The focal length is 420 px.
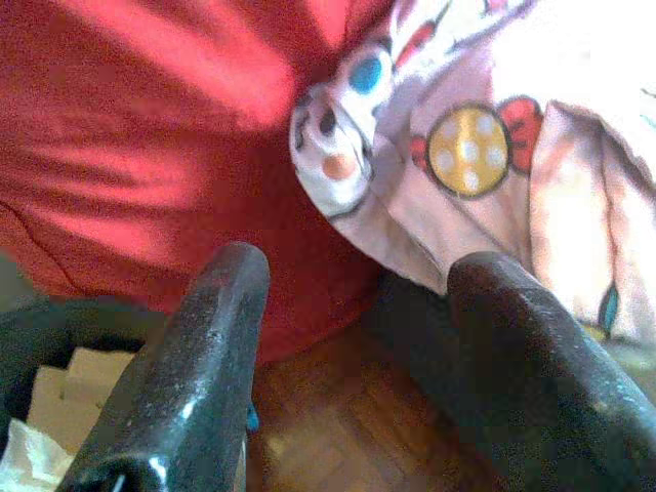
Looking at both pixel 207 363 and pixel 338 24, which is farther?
pixel 338 24

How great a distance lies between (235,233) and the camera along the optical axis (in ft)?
1.189

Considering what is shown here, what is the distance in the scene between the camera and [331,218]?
1.091ft

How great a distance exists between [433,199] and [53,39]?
0.238 meters

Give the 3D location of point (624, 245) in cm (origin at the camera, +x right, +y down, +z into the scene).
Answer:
(18.1, -0.1, 24.9)

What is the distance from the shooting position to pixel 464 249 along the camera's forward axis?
302 millimetres

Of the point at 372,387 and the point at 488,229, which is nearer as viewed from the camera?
the point at 488,229

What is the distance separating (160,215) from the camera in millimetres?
310

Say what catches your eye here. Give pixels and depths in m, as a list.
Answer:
- bin [42,337]: 0.365 m

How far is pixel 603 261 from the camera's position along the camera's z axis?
0.251 meters

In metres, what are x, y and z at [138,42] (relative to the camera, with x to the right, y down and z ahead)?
(-0.089, -0.096, 0.190)

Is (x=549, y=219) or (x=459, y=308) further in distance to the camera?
(x=549, y=219)

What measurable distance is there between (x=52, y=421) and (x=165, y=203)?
0.266 meters

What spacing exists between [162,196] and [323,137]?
12.4 centimetres

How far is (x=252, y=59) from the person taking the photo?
0.248 meters

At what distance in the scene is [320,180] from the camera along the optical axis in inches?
12.11

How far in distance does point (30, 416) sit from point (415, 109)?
17.92 inches

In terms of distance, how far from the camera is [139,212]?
11.76 inches
